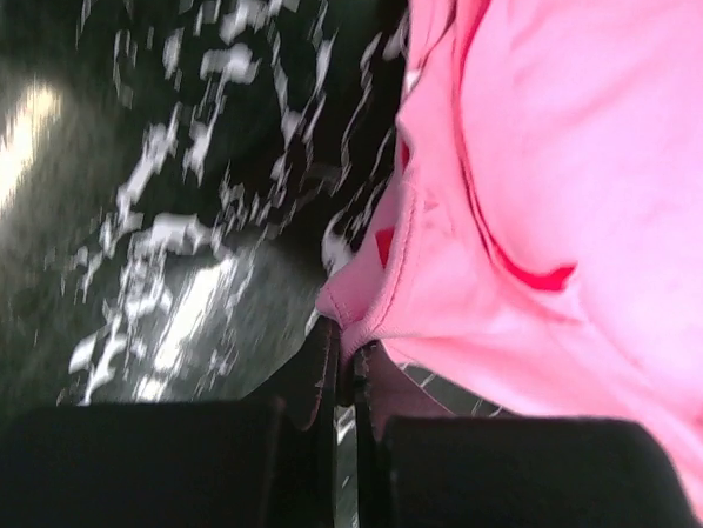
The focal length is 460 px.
Report the depth value at the point at (183, 19).
approximately 18.6 cm
Give me the difference in range between the point at (280, 334) and the point at (11, 169), the first being farther.
approximately 6.5 cm
which one closer to camera, the point at (665, 505) or the point at (121, 115)?
the point at (665, 505)
Please determine whether the point at (128, 113) is closer to the camera than the point at (633, 139).
yes
Estimate the true distance between the point at (183, 19) and the point at (280, 334).
approximately 15.1 cm
